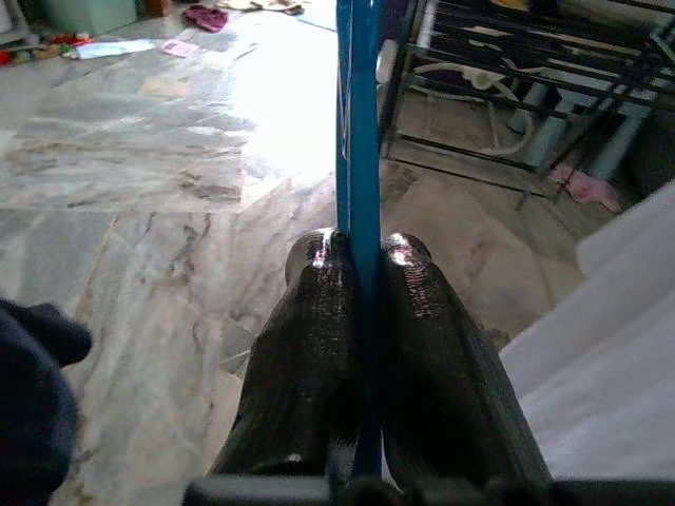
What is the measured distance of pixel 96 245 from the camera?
1013 millimetres

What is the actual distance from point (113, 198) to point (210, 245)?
30.8 centimetres

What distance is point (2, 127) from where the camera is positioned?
4.137ft

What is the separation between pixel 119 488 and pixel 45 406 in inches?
20.19

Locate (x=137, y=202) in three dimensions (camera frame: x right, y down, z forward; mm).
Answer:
(-531, -123, 1127)

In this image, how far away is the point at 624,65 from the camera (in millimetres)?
1056

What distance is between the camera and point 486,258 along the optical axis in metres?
1.159

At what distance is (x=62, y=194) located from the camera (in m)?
1.108

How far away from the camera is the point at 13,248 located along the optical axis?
97.5 cm

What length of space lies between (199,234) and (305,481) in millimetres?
1084

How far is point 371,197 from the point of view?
0.083 metres

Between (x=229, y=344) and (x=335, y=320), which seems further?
(x=229, y=344)

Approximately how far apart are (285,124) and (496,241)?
80.7cm

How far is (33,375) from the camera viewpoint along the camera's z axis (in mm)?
285

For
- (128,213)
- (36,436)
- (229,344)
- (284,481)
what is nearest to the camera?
(284,481)

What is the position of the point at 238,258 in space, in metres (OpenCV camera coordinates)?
(-0.244, 0.023, 1.052)

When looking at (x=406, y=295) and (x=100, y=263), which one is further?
(x=100, y=263)

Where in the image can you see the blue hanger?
(355, 158)
